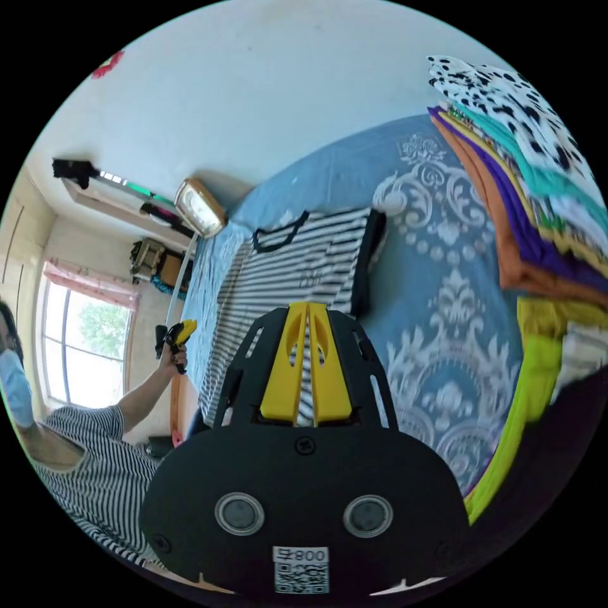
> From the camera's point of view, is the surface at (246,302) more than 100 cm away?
No
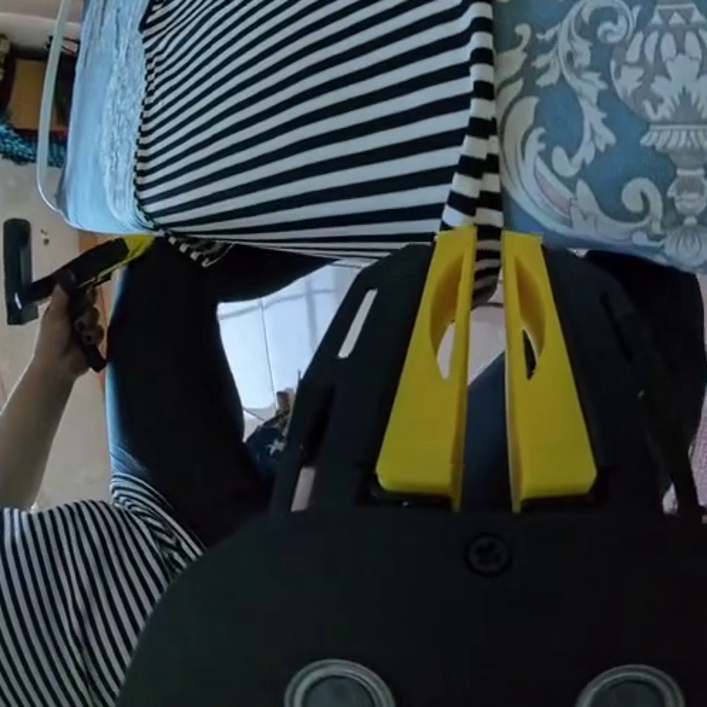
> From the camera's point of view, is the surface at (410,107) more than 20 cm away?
Yes
